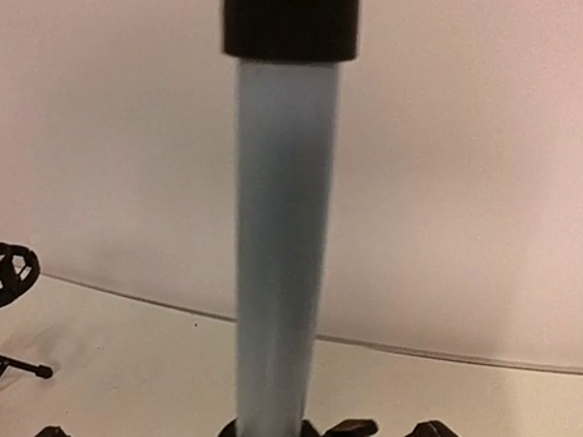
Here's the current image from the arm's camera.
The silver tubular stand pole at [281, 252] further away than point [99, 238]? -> No
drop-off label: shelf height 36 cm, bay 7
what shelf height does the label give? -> 36 cm
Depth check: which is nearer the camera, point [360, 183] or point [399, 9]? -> Point [399, 9]
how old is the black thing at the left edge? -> can't tell from a photo
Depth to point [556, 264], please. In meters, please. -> ~0.52 metres
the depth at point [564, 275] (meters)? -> ~0.53 metres
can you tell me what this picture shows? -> a blurry close-up of a pale grey-blue upright bar with a black top end, in front of a plain light wall and floor with a few black objects near the edges.
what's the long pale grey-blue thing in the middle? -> it looks like an upright pole or tube, with a black piece at its top.
